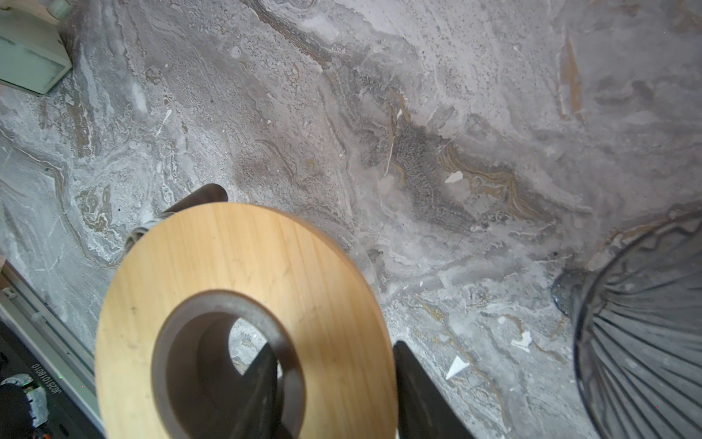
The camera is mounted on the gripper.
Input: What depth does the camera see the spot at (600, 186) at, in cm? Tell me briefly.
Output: The z-distance from the camera to the spot at (600, 186) is 16.4 centimeters.
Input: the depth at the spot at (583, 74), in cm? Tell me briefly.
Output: The estimated depth of the spot at (583, 74) from the camera is 16.6 centimeters.
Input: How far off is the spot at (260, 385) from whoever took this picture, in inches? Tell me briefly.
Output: The distance from the camera to the spot at (260, 385) is 2.8 inches.
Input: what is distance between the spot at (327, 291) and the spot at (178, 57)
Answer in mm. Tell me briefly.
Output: The spot at (178, 57) lies at a distance from the spot at (327, 291) of about 276 millimeters.
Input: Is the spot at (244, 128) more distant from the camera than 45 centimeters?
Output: no
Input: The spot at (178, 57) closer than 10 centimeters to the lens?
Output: no
